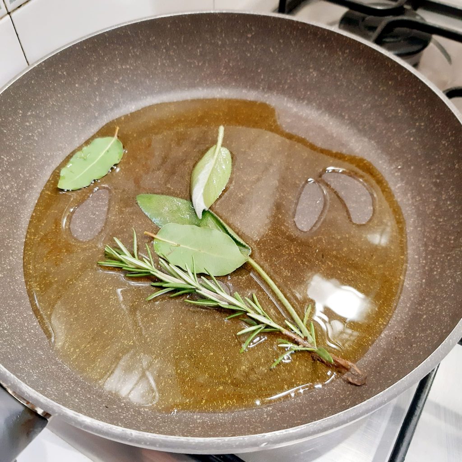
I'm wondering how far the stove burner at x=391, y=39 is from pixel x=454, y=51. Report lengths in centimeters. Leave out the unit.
5.3

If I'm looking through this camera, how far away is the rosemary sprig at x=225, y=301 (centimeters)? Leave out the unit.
31.8

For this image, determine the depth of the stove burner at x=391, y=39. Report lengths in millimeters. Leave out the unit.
442

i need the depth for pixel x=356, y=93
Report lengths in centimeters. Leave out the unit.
40.5

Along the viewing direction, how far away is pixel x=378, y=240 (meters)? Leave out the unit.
0.357

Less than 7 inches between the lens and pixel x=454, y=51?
No

